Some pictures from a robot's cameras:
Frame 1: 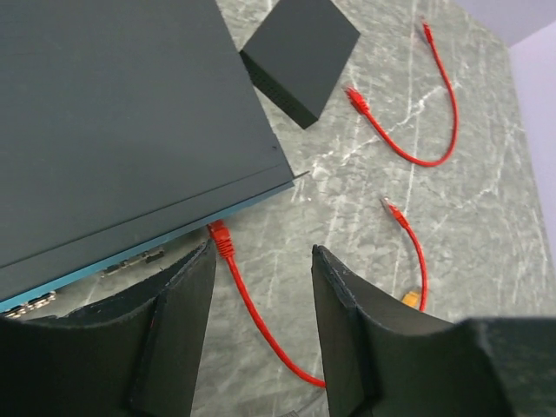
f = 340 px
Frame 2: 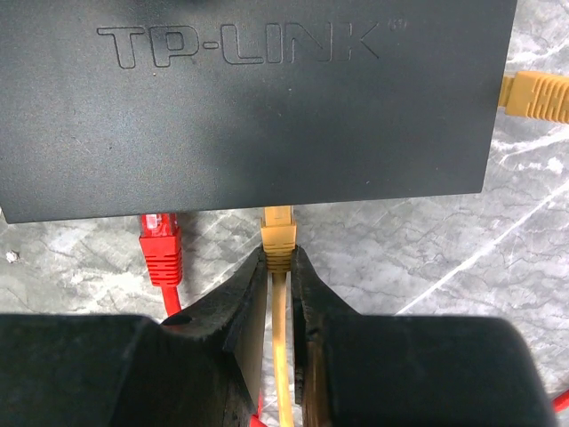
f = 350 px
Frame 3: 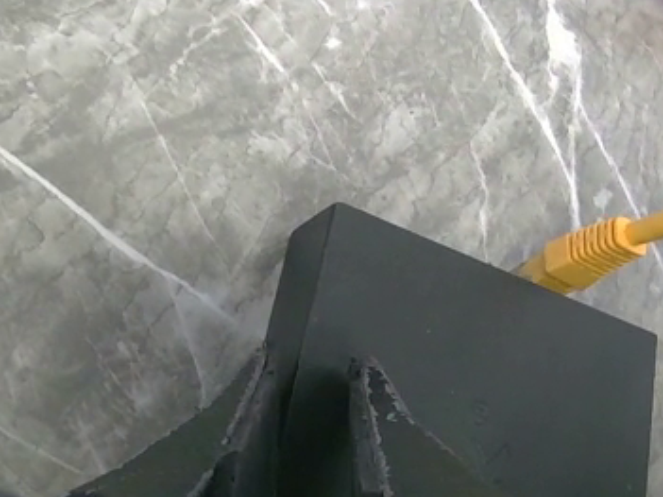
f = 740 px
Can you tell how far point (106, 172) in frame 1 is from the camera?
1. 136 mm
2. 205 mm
2
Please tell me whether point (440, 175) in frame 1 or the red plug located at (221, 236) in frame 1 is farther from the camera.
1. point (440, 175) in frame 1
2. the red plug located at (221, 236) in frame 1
1
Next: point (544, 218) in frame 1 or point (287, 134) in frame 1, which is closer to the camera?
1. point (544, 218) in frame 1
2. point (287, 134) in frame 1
2
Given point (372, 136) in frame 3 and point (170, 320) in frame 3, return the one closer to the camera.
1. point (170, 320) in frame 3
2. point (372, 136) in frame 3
1
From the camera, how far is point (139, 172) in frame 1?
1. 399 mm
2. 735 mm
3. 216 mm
3
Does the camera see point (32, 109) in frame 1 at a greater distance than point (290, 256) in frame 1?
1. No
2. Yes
1
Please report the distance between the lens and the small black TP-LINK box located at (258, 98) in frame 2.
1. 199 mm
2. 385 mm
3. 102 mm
3
